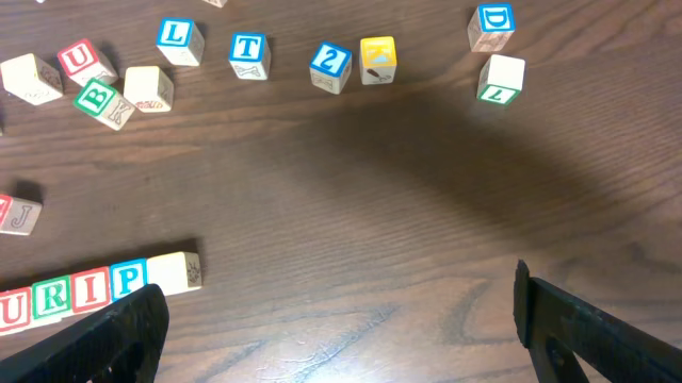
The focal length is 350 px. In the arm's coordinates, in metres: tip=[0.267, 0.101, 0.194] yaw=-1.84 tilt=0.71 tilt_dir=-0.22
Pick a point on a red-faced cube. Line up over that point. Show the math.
Red-faced cube: pixel (86, 64)
Where the gripper would land: (347, 299)
Error right in the image: about -0.237 m
Error up in the image: about 0.201 m
Image right, in the arm's axes = (cos(yaw), sin(yaw)) = (cos(-1.84), sin(-1.84)) = (-0.266, -0.964)
Image up, in the arm's axes = (-sin(yaw), cos(yaw)) = (0.964, -0.266)
Move = error right * image right + error up * image up = -0.237 * (-0.266, -0.964) + 0.201 * (0.964, -0.266) = (0.257, 0.175) m
Target = tip + move = (0.267, 0.101) + (0.257, 0.175) = (0.524, 0.276) m
Length of the move = sqrt(0.257^2 + 0.175^2) = 0.311 m
Lined up to begin with (within 0.02 m)? 0.311 >= 0.02, so no
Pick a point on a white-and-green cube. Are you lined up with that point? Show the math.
White-and-green cube: pixel (501, 80)
Where the gripper would land: (347, 299)
Error right in the image: about 0.134 m
Error up in the image: about 0.184 m
Image right, in the arm's axes = (cos(yaw), sin(yaw)) = (cos(-1.84), sin(-1.84)) = (-0.266, -0.964)
Image up, in the arm's axes = (-sin(yaw), cos(yaw)) = (0.964, -0.266)
Move = error right * image right + error up * image up = 0.134 * (-0.266, -0.964) + 0.184 * (0.964, -0.266) = (0.142, -0.178) m
Target = tip + move = (0.267, 0.101) + (0.142, -0.178) = (0.409, -0.077) m
Length of the move = sqrt(0.142^2 + (-0.178)^2) = 0.228 m
Lined up (within 0.02 m)? 0.228 >= 0.02, so no
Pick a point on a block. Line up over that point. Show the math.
Block: pixel (32, 81)
Where the gripper would land: (347, 299)
Error right in the image: about -0.284 m
Error up in the image: about 0.185 m
Image right, in the arm's axes = (cos(yaw), sin(yaw)) = (cos(-1.84), sin(-1.84)) = (-0.266, -0.964)
Image up, in the arm's axes = (-sin(yaw), cos(yaw)) = (0.964, -0.266)
Move = error right * image right + error up * image up = -0.284 * (-0.266, -0.964) + 0.185 * (0.964, -0.266) = (0.254, 0.225) m
Target = tip + move = (0.267, 0.101) + (0.254, 0.225) = (0.521, 0.326) m
Length of the move = sqrt(0.254^2 + 0.225^2) = 0.339 m
Lined up to begin with (within 0.02 m)? 0.339 >= 0.02, so no
